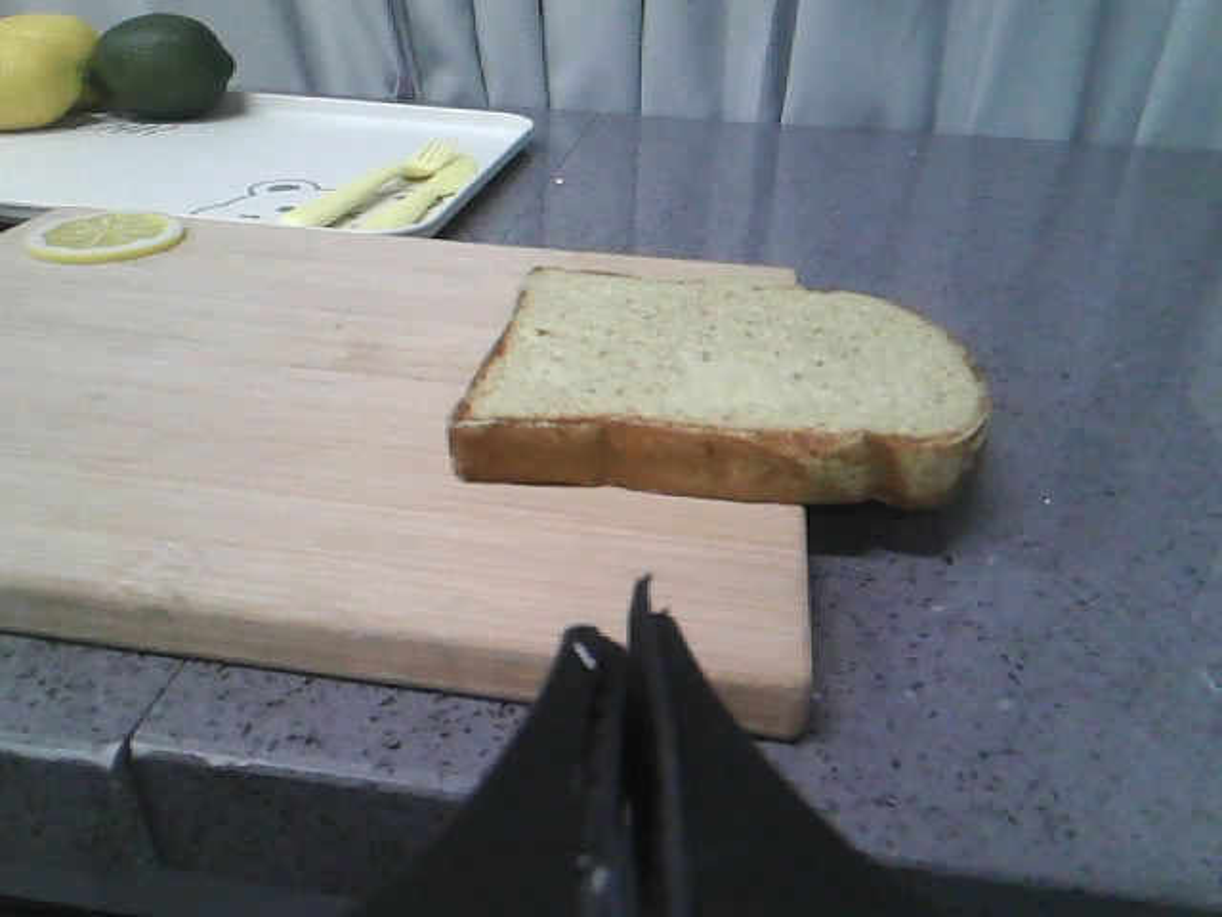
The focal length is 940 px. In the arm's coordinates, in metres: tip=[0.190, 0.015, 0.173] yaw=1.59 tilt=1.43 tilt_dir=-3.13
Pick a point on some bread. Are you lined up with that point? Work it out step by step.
Bread: pixel (716, 384)
Spot straight below the gripper: below the image
Error right in the image: about 0.028 m
Error up in the image: about 0.148 m
Image right, in the arm's axes = (cos(yaw), sin(yaw)) = (cos(1.59), sin(1.59)) = (-0.019, 1.000)
Image up, in the arm's axes = (-sin(yaw), cos(yaw)) = (-1.000, -0.019)
Move = error right * image right + error up * image up = 0.028 * (-0.019, 1.000) + 0.148 * (-1.000, -0.019) = (-0.149, 0.025) m
Goal = tip + move = (0.190, 0.015) + (-0.149, 0.025) = (0.041, 0.040) m
Distance to move = sqrt((-0.149)^2 + 0.025^2) = 0.151 m
Lined up (within 0.02 m)? 0.151 >= 0.02, so no
